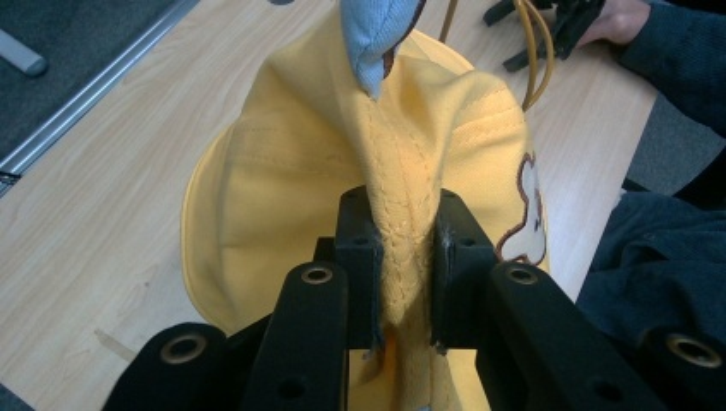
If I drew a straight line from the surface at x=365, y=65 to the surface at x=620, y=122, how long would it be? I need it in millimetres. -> 502 mm
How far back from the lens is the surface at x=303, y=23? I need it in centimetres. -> 50.3 cm
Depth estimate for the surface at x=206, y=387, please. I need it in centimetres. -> 5.2 cm
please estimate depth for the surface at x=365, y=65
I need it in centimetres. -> 9.3 cm
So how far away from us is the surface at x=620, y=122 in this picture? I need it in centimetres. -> 46.8 cm
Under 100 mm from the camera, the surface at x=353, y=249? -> yep
